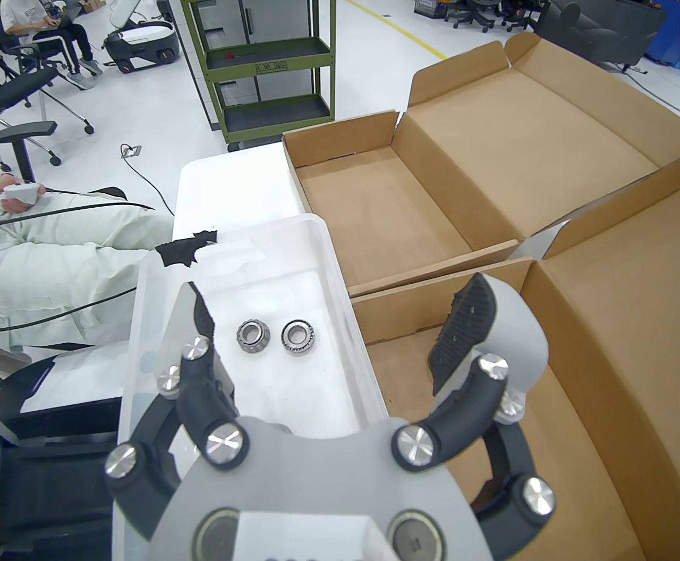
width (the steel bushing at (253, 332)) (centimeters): 3.8
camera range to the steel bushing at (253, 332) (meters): 0.305
